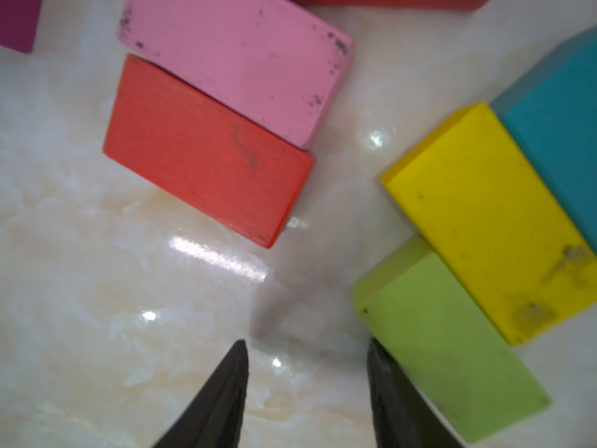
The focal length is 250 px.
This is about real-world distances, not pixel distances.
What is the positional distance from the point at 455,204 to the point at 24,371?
0.668 feet

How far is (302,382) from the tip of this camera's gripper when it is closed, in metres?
0.018

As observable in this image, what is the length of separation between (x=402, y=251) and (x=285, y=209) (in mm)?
42

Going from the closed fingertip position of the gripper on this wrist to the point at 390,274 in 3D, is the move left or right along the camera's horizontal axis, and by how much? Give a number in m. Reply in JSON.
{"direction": "right", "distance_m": 0.025}

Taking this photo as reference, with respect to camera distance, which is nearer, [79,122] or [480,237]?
[480,237]

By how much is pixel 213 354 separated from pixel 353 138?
0.327 feet

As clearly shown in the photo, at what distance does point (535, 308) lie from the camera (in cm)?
6.8

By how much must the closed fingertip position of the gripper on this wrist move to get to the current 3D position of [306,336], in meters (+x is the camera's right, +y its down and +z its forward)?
(-0.001, -0.005, 0.005)

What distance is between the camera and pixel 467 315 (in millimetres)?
71

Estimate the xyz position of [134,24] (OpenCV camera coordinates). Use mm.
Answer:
(-43, -49, 65)

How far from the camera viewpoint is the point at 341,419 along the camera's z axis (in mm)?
109

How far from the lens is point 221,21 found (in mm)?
63

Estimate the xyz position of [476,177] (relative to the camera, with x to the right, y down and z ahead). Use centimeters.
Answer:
(4.6, -1.1, 6.3)

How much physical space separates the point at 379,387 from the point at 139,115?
10.6cm

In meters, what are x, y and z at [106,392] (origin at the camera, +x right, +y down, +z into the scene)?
(-0.092, 0.076, 0.127)

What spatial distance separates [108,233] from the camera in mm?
104

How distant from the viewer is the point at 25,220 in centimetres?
10.9

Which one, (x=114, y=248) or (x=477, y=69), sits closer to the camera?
(x=477, y=69)

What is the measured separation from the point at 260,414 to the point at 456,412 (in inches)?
3.12

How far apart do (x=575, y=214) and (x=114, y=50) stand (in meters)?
0.145

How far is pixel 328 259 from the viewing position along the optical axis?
0.302 ft

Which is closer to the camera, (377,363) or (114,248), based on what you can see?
(377,363)

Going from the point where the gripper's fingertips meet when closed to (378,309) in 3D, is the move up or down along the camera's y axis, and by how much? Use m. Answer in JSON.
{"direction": "up", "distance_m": 0.023}

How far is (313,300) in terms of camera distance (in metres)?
0.097

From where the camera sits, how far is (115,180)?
0.320 feet
